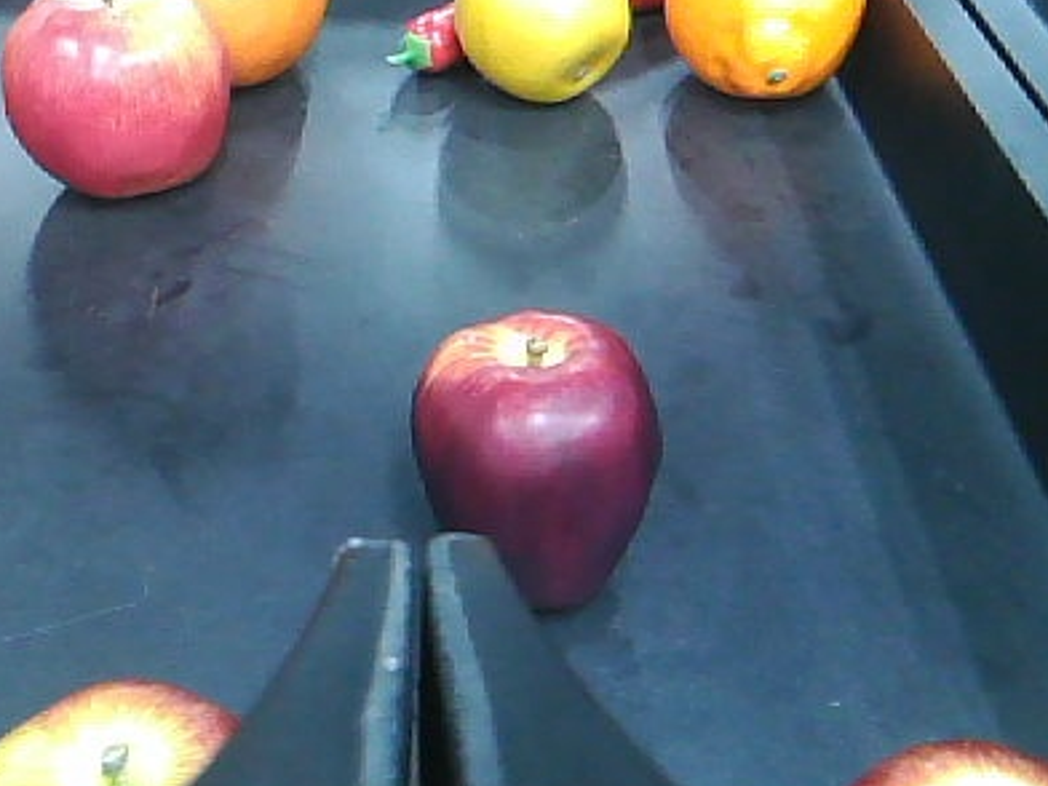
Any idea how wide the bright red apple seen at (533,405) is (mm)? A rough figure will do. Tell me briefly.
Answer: Width-wise, the bright red apple seen at (533,405) comes in at 70 millimetres.
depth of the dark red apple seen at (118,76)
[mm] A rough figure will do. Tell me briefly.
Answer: The distance from the camera to the dark red apple seen at (118,76) is 535 millimetres.
